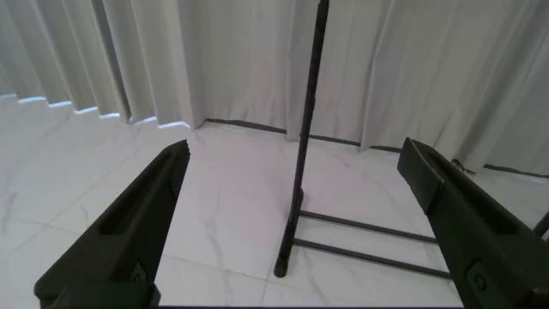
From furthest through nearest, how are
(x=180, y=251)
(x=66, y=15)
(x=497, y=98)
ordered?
(x=66, y=15) > (x=497, y=98) > (x=180, y=251)

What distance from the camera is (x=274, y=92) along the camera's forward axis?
1.522m

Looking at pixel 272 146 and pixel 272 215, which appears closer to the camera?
pixel 272 215

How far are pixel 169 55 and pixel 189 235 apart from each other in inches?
37.00

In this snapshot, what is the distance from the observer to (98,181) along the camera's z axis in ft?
3.870

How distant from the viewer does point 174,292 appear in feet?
2.661

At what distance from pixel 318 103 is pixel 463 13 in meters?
0.727

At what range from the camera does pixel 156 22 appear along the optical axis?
1.328 m

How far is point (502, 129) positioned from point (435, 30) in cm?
54.4

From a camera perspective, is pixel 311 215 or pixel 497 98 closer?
pixel 311 215

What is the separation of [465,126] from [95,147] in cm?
182.1

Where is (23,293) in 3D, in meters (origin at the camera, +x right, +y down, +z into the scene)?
(-0.693, 0.382, 0.772)

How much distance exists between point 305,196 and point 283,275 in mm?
394

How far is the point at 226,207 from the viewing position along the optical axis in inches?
43.72

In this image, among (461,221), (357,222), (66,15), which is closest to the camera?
(461,221)

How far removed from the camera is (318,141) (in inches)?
62.29

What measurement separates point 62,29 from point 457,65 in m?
1.963

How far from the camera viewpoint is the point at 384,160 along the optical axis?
1461mm

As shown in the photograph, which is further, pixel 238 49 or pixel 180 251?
pixel 238 49

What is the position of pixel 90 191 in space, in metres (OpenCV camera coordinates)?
(-0.743, 0.144, 1.129)

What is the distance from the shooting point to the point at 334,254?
0.958 metres

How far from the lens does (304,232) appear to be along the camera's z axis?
3.384ft

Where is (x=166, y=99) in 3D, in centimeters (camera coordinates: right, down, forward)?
(-58.8, -31.4, 154.5)
